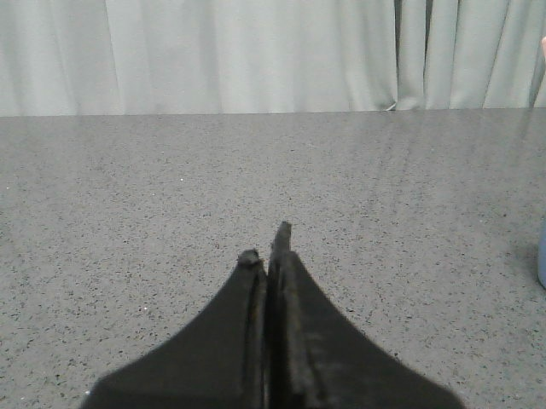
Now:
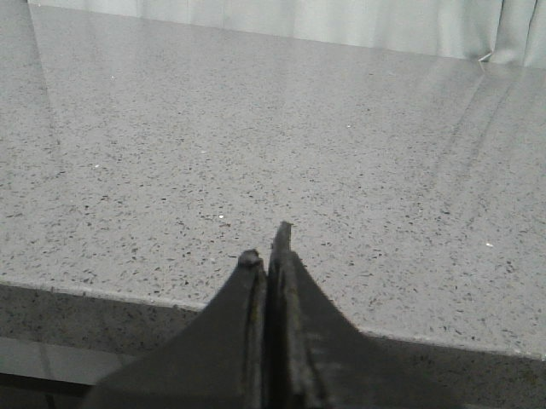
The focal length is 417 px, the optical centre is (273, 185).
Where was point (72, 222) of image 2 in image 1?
[48, 396]
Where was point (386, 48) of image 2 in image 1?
[306, 110]
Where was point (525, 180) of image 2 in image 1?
[415, 256]
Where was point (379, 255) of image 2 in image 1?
hidden
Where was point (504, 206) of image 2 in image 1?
[396, 292]
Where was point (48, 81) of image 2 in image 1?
[0, 227]
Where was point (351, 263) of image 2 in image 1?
hidden
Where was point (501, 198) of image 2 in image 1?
[394, 283]
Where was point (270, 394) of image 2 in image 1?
on the gripper
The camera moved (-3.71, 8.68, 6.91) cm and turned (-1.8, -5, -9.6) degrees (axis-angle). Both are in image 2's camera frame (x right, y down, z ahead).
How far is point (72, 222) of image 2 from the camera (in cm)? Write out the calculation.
In image 1: (48, 396)
Lens distortion: small
Corrected for the turn = (48, 396) rotated by (1.8, 5, 9.6) degrees = (67, 336)
Disparity in y = 336 - 222 = 114 px
Pixels from centre = 336 - 185 = 151 px
Depth = (focal length * move down - pixels from centre * move ahead) / disparity = (417 * 8.68 - 151 * 6.91) / 114 = (3619.56 - 1043.41) / 114 = 2576.15 / 114 = 22.6 cm
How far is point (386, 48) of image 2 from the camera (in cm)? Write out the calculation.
In image 1: (306, 110)
Lens distortion: small
Corrected for the turn = (306, 110) rotated by (1.8, 5, 9.6) degrees = (357, 105)
Disparity in y = 105 - 48 = 57 px
Pixels from centre = 105 - 185 = -80 px
Depth = (focal length * move down - pixels from centre * move ahead) / disparity = (417 * 8.68 - (-80) * 6.91) / 57 = (3619.56 - (-552.8)) / 57 = 4172.36 / 57 = 73.2 cm
